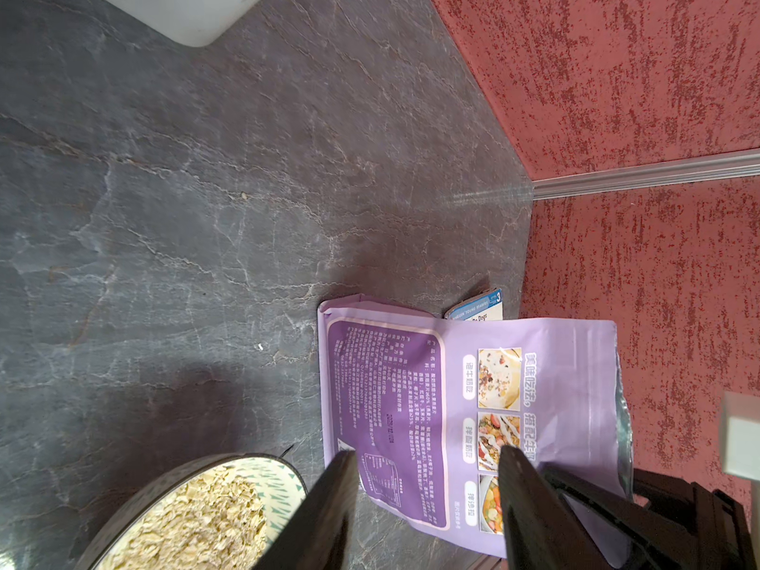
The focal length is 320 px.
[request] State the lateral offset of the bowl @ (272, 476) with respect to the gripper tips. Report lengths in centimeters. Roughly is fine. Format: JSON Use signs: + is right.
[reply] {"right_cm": -10}
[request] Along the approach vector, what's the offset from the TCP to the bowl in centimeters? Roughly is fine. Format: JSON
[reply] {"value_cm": 6}
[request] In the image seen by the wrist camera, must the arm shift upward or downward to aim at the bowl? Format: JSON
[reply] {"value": "down"}
